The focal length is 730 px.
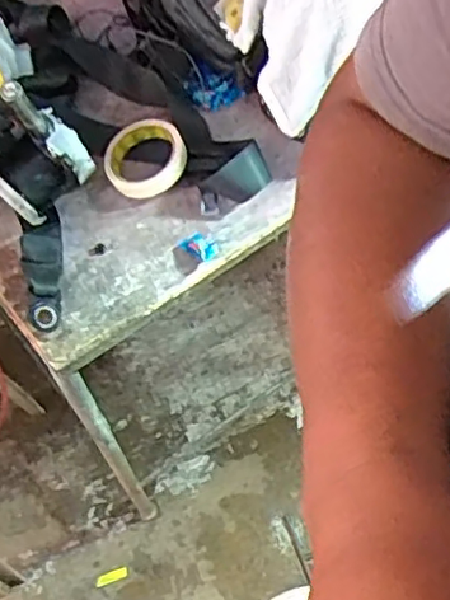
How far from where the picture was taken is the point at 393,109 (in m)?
0.350

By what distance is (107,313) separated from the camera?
81.7 cm

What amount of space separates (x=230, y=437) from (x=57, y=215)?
0.727 m

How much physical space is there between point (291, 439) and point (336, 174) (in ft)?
3.808

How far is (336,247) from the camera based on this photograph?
334 millimetres

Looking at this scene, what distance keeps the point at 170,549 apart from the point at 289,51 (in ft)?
3.068

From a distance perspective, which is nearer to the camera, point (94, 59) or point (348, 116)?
point (348, 116)

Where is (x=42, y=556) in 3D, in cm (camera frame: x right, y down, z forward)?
(-35.1, 49.1, 136.3)

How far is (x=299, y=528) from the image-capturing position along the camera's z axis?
4.502ft

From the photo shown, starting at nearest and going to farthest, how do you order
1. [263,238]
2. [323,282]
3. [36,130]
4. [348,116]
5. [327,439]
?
[327,439]
[323,282]
[348,116]
[36,130]
[263,238]

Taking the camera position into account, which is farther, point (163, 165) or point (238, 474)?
point (238, 474)

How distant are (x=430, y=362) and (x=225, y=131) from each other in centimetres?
69.2

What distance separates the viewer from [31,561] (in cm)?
135.7

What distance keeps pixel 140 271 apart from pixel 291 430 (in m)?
0.735

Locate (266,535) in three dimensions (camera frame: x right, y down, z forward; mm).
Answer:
(80, 456, 1374)

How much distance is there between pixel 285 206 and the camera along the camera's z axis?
884 millimetres

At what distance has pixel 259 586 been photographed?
4.353ft

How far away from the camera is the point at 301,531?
1.363m

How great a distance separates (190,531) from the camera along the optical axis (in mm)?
1383

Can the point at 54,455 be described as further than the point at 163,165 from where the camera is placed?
Yes

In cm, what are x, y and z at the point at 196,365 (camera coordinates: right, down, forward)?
(-6.0, 14.1, 155.3)

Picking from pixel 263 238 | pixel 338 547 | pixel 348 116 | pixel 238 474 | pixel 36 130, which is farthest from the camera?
pixel 238 474

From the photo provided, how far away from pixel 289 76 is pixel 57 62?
29.0cm
